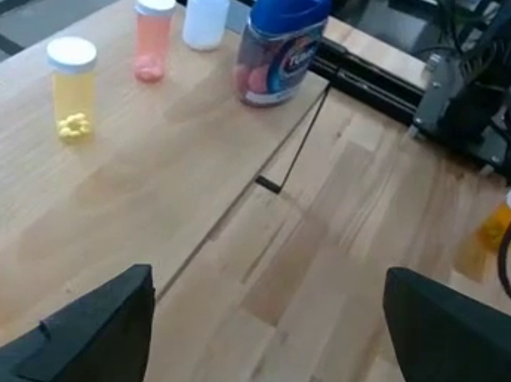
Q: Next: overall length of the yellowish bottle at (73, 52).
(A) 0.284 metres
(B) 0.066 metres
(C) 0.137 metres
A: B
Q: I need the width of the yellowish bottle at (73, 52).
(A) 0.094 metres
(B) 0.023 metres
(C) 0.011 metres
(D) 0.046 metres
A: B
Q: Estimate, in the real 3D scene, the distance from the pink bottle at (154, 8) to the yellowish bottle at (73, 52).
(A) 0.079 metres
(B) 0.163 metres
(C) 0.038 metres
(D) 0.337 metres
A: A
